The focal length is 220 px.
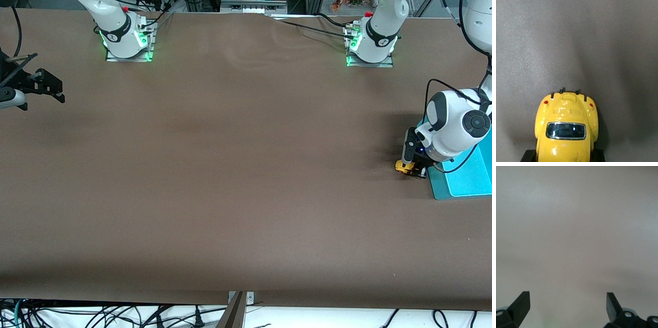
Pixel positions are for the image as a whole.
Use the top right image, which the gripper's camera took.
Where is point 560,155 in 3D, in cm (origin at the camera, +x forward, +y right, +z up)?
(13.5, -1.0, -4.6)

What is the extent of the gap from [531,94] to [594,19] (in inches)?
2.85

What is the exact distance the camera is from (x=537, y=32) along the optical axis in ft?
0.515

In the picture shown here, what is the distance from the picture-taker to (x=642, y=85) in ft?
0.535

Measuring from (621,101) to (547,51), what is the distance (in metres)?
0.067

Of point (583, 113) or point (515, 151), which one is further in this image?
point (515, 151)

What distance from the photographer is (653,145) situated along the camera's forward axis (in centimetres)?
17.0

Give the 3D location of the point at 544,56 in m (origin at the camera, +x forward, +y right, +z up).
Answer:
(0.160, -0.024, 0.019)

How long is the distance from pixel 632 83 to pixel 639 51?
0.081 feet

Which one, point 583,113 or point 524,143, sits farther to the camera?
point 524,143

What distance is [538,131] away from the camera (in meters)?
0.150

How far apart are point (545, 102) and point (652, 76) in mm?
81

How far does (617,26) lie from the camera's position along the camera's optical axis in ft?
0.514

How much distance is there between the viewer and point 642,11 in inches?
6.11

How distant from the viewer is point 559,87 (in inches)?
6.41

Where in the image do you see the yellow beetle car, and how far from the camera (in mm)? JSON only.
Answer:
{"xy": [565, 157], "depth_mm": 135}

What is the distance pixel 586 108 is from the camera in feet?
0.505
